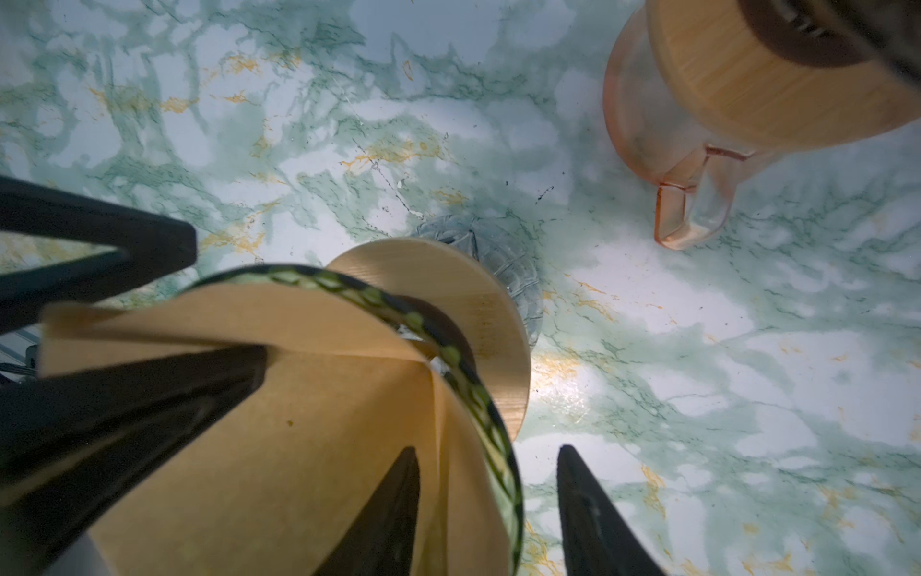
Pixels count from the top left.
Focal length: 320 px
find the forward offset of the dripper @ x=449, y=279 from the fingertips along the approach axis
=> Approximately 4.4 cm.
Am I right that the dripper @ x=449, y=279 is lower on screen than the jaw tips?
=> No.
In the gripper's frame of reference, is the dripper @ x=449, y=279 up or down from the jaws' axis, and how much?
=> It's 3.5 cm up.
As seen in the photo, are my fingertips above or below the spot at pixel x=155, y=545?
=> The fingertips appear above the spot at pixel x=155, y=545 in the photo.
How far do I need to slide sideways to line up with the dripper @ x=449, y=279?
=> For the dripper @ x=449, y=279: 1.2 cm left.
